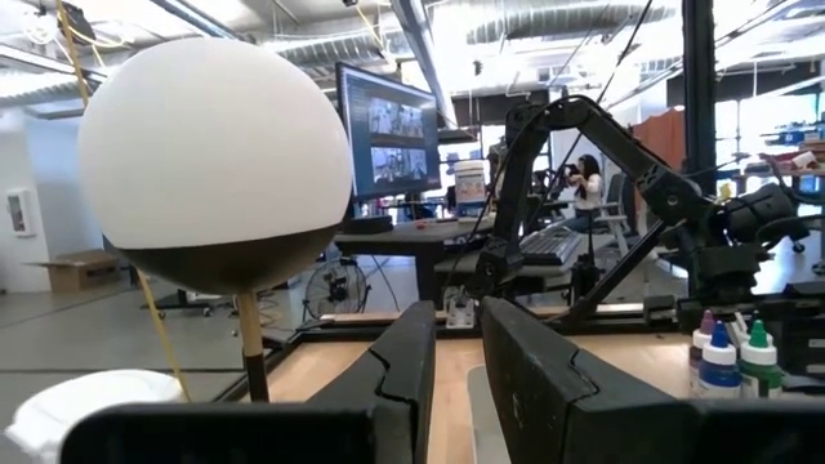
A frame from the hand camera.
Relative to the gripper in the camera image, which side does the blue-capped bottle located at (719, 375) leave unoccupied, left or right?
Left.
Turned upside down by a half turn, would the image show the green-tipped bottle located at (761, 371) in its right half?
No.
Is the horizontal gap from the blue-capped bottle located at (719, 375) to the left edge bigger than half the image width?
Yes.
